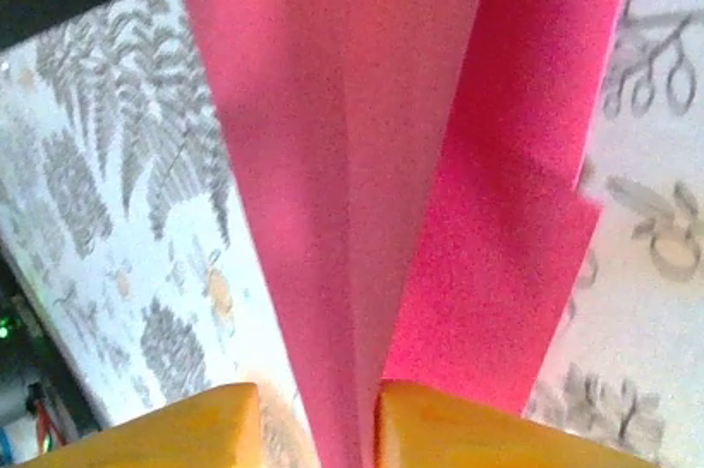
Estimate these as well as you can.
Query: Are the gripper and the paper @ (x=442, y=91) aligned to within 2 cm?
Result: no
Query: Along the approach direction, how far is the paper @ (x=442, y=91) past the fingertips, in centimetres?
Result: 1.6
